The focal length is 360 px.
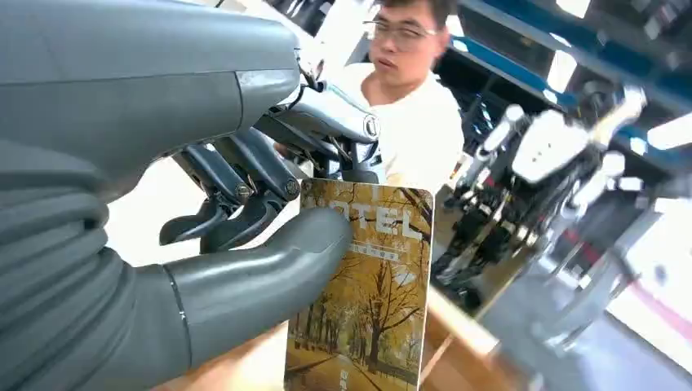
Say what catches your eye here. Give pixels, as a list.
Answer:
- card (367, 285)

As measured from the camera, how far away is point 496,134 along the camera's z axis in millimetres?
2124
